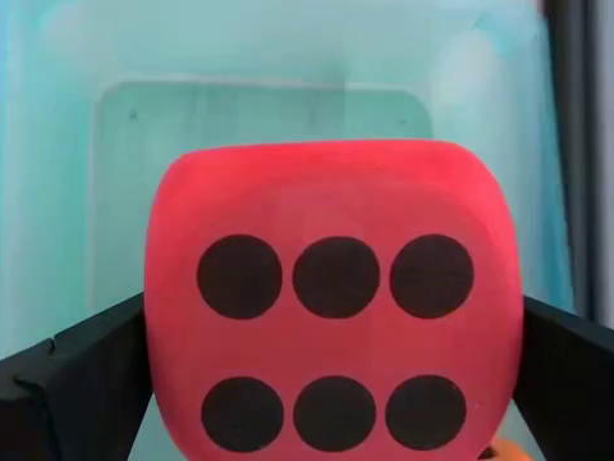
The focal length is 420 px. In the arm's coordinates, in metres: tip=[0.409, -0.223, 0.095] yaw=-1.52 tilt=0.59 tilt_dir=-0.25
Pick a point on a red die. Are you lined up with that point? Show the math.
Red die: pixel (334, 307)
Spot straight below the gripper: (323, 304)
Error right in the image ≈ -0.006 m (as if seen from straight overhead; perspective puts the point's pixel right of the landing spot)
Error up in the image ≈ -0.002 m
Image right, in the arm's axes = (cos(yaw), sin(yaw)) = (cos(-1.52), sin(-1.52)) = (0.051, -0.999)
Image up, in the arm's axes = (-sin(yaw), cos(yaw)) = (0.999, 0.051)
Move = error right × image right + error up × image up = -0.006 × (0.051, -0.999) + (-0.002) × (0.999, 0.051) = (-0.002, 0.006) m
Target = tip + move = (0.409, -0.223) + (-0.002, 0.006) = (0.407, -0.217) m
Distance to move = √((-0.002)² + 0.006²) = 0.006 m
Lined up (within 0.02 m)? 0.006 < 0.02, so yes
